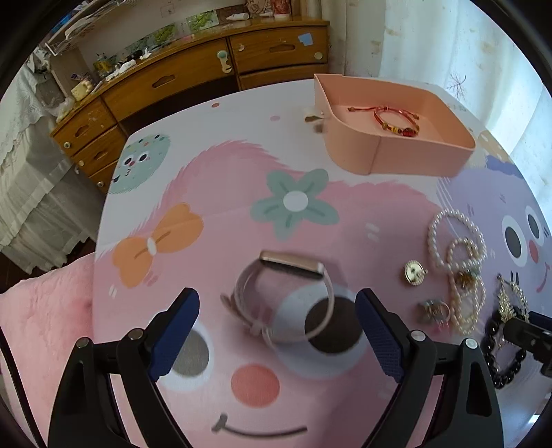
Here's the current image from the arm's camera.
Along the camera's optical axis, how much farther is the point at (406,159) than the point at (282,329), in centimetres? Digits only.
2.6
What depth would a depth sensor at the camera report for the point at (425,302), in centimetres? Digits only.
12.7
Guess how far the point at (127,146) is from the lens. Report lengths in centimetres. Digits only.
26.8
How far does the camera sit from the point at (122,296), in centimetres? Digits only.
15.7
How far from the camera would you say the point at (272,156) is, in centimetres? Digits only.
20.6
Give the depth of the point at (162,115) relative to the camera. Report lengths in centimetres. Digits only.
63.3
